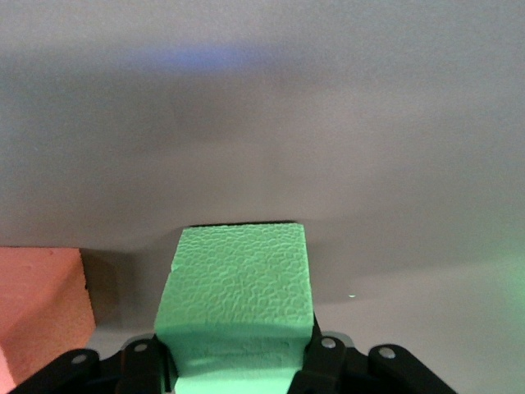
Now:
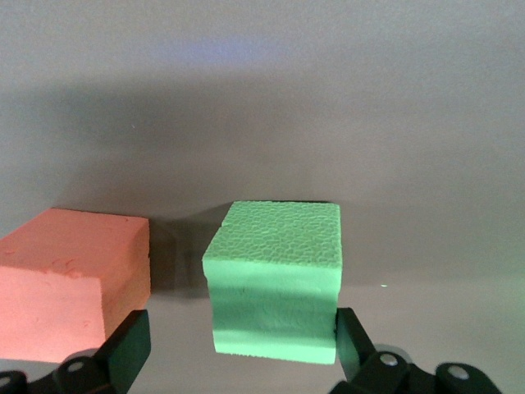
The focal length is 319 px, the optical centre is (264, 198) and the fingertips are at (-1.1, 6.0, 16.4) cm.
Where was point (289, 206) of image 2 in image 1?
[248, 231]
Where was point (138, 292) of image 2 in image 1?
[74, 332]
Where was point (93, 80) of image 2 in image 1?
out of view
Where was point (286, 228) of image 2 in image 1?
[247, 265]
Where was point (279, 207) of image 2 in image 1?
[236, 233]
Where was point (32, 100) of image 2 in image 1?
out of view
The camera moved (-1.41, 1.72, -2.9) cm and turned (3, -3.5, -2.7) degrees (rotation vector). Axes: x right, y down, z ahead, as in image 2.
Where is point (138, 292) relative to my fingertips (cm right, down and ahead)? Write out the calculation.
Match in image 1: (74, 332)
Lens distortion: small
Corrected for the turn = (74, 332) rotated by (-3, 3.5, 2.7) degrees = (89, 338)
Disparity in x = 89 - 138 = -49 px
Pixels from centre = 89 - 264 = -175 px
Depth = (focal length * move right - pixels from centre * move ahead) / disparity = (319 * (-1.41) - (-175) * (-2.9)) / (-49) = (-449.79 - 507.5) / (-49) = -957.29 / (-49) = 19.5 cm
Right of the camera = (x - centre x) * depth / focal length = (138 - 264) * 19.5 / 319 = -7.7 cm
Down from the camera = (y - centre y) * depth / focal length = (292 - 198) * 19.5 / 319 = 5.7 cm
Offset = (right, down, depth) - fingertips = (-7.7, 5.7, 19.5) - (-1.1, 6.0, 16.4) = (-6.6, -0.3, 3.1) cm
Between the fingers? no
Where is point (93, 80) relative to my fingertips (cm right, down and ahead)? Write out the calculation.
Match in image 1: out of view, so can't triangulate
Depth: about 15.4 cm
Right of the camera: about -8.4 cm
Down from the camera: about -5.8 cm
Offset = (right, down, depth) - fingertips = (-8.4, -5.8, 15.4) - (-1.1, 6.0, 16.4) = (-7.3, -11.8, -1.0) cm
Between the fingers? no
